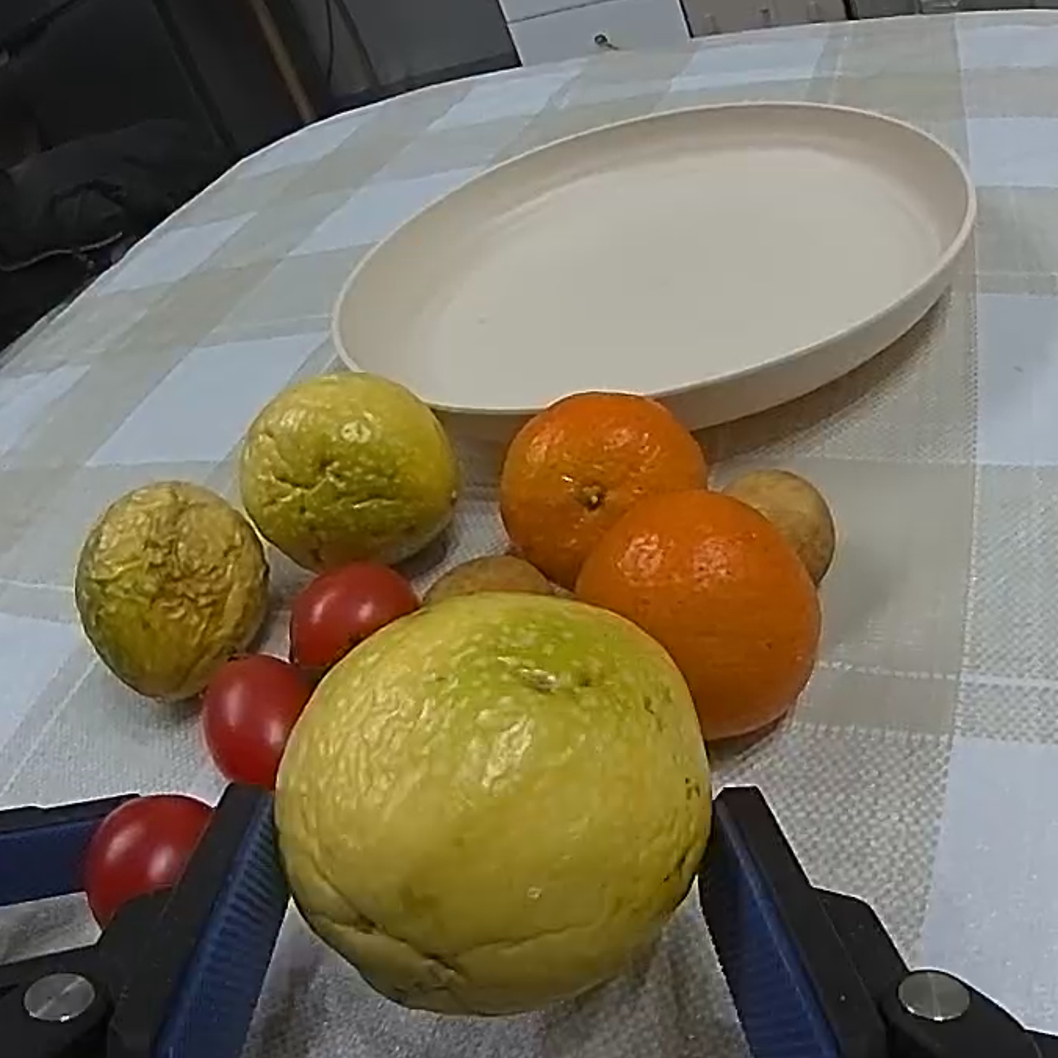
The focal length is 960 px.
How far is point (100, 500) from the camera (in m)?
0.331
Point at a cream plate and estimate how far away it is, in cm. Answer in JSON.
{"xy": [722, 260], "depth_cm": 30.2}
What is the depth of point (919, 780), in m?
0.153
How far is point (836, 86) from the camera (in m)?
0.414
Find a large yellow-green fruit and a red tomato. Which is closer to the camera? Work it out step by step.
Large yellow-green fruit: at (495, 777), depth ≈ 10.5 cm
Red tomato: at (252, 706), depth ≈ 18.6 cm
Depths: 10.5 < 18.6
Closer: large yellow-green fruit
